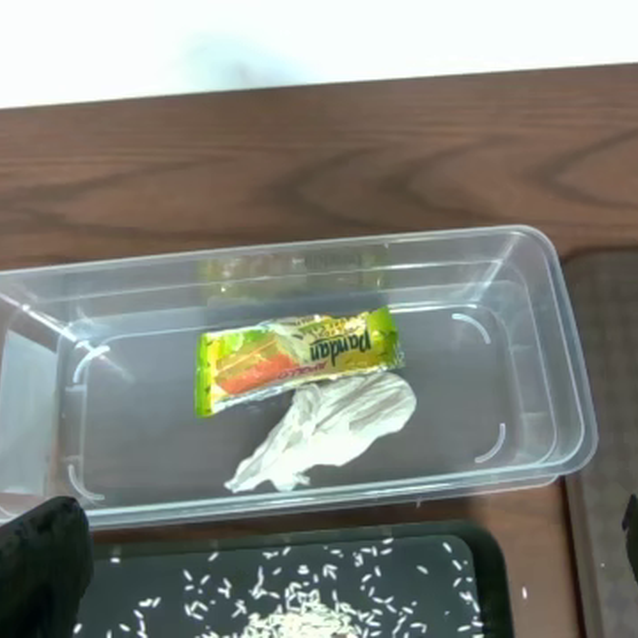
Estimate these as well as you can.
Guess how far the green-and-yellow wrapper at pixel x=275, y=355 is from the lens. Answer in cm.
37.2
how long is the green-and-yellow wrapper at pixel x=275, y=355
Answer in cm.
13.2
